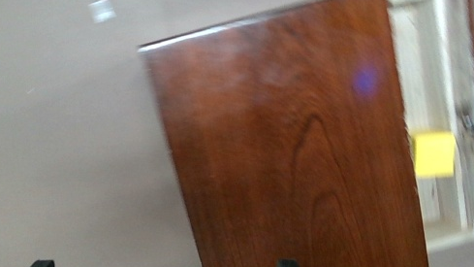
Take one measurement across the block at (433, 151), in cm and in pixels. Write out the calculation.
Physical span ≈ 5.7 cm
Opposite edges: (433, 131), (435, 177)
Span in the image = √((435 − 433)² + (177 − 131)²) = 46 px
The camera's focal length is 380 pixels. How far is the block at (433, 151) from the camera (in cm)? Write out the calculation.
Distance = focal length × physical span ÷ span in the image = 380 × 5.7 ÷ 46 = 47.1 cm
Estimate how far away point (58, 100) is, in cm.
59.2
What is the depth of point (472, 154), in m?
0.447
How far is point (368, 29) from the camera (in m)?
0.383
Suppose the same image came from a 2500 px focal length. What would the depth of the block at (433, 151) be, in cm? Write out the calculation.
Distance = focal length × physical span ÷ span in the image = 2500 × 5.7 ÷ 46 = 309.8 cm
